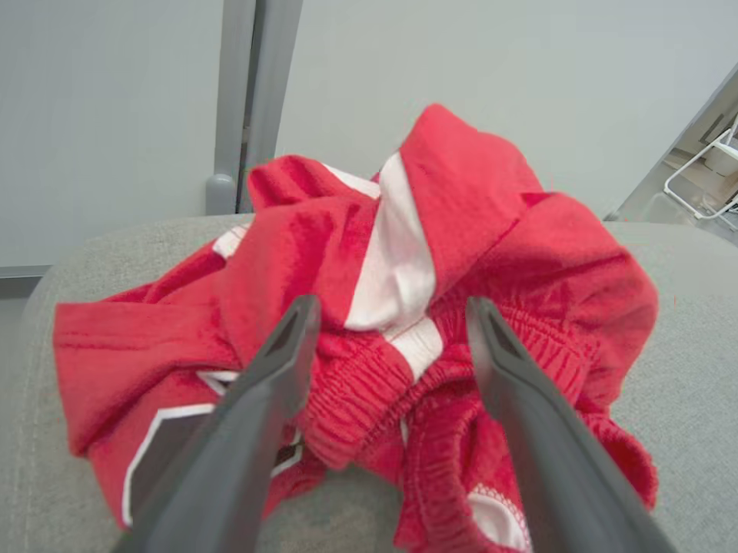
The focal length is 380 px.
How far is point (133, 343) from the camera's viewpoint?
0.130m

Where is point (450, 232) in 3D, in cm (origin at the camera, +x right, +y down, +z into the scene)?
(2.4, -1.3, 11.1)

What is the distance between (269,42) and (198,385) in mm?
446

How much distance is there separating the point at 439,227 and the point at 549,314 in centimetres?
4.7

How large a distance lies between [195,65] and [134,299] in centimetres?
37.5

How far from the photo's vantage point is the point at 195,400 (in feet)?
0.379

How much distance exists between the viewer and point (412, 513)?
0.111 metres

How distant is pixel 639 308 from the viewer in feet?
0.408

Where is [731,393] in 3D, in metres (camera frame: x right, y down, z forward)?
(0.280, 0.091, 0.275)

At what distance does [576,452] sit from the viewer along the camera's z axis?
62 millimetres

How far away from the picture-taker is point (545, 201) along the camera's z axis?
0.123 metres

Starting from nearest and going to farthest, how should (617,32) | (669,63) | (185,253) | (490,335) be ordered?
1. (490,335)
2. (185,253)
3. (617,32)
4. (669,63)

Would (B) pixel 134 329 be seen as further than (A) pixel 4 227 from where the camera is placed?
No

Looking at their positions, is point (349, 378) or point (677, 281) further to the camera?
point (677, 281)

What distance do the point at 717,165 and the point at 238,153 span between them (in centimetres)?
367.9

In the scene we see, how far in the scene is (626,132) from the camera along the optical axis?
0.792m

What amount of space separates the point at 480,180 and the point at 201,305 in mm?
108

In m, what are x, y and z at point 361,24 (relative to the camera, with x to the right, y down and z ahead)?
(-0.009, -0.310, 0.459)

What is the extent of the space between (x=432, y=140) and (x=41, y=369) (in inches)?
8.28

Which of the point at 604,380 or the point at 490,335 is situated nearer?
the point at 490,335

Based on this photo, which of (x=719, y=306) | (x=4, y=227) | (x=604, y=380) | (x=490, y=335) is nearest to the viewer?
(x=490, y=335)

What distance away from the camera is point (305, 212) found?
129mm

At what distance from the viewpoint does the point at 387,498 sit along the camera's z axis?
6.13 inches
